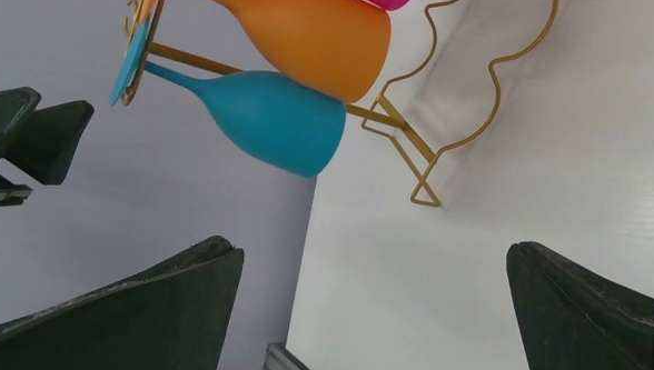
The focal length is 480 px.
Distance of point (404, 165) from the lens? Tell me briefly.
Somewhere near 0.619m.
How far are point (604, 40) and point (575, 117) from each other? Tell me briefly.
Close to 0.070m.
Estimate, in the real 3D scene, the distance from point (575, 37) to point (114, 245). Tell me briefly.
They're about 0.674m apart.
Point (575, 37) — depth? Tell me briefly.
Point (575, 37) sits about 0.419m away.
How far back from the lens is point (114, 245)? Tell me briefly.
0.749m or so.
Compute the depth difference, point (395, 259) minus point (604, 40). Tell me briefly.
Something like 0.207m.
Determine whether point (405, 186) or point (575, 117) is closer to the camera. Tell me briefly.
Pretty sure it's point (575, 117).
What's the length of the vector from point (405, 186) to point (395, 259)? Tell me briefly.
About 0.094m apart.
